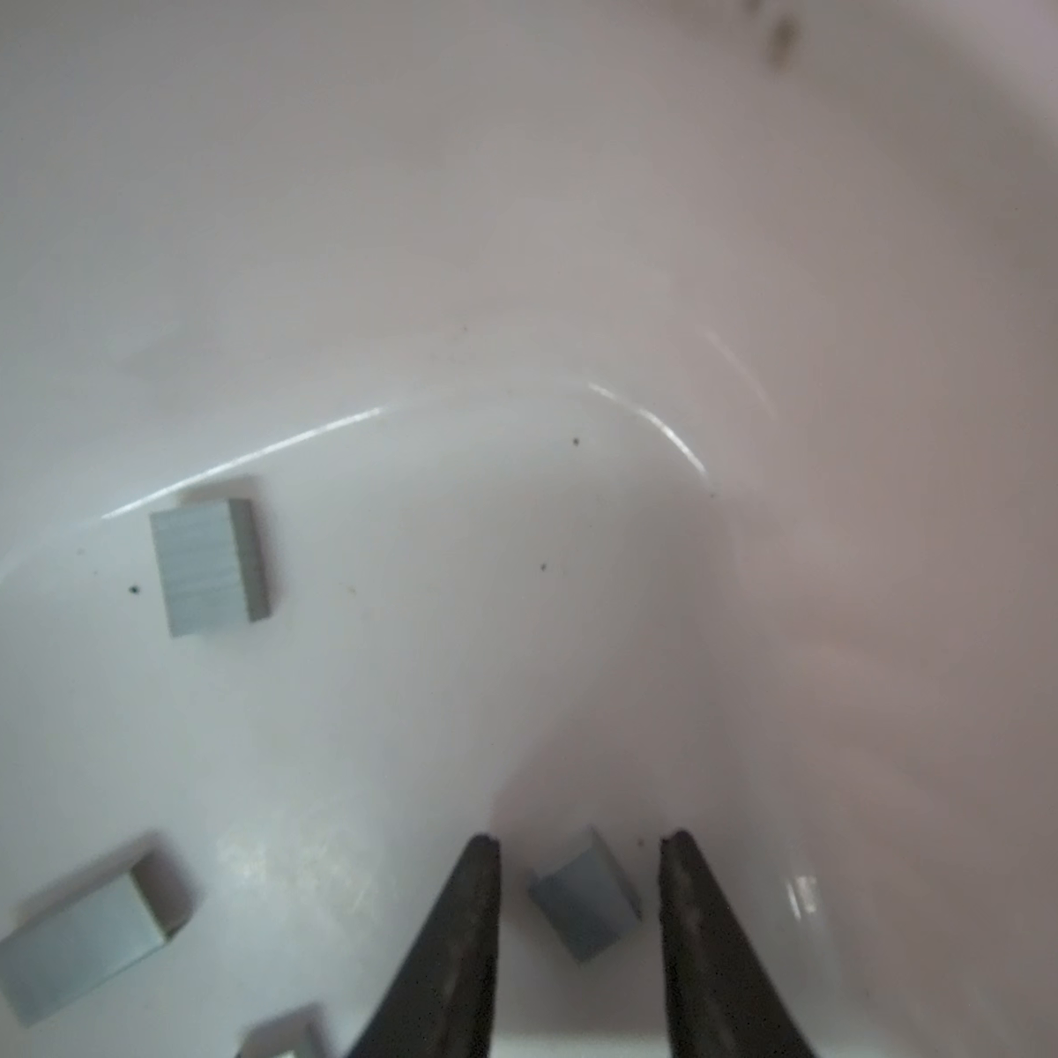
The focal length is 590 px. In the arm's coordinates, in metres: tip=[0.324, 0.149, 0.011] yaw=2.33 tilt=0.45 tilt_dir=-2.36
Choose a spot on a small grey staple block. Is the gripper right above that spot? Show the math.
Small grey staple block: at (203, 534)
Going straight down, the gripper lands at: (571, 868)
Offset right in the picture ≈ -0.056 m
Offset up in the picture ≈ 0.050 m
Picture right, in the arm's axes = (cos(yaw), sin(yaw)) = (cos(2.33), sin(2.33)) = (-0.688, 0.725)
Picture up, in the arm's axes = (-sin(yaw), cos(yaw)) = (-0.725, -0.688)
Move = offset right * picture right + offset up * picture up = -0.056 * (-0.688, 0.725) + 0.050 * (-0.725, -0.688) = (0.002, -0.075) m
Target = tip + move = (0.324, 0.149) + (0.002, -0.075) = (0.326, 0.074) m
Length of the move = sqrt(0.002^2 + (-0.075)^2) = 0.075 m
Lined up (within 0.02 m)? 0.075 >= 0.02, so no
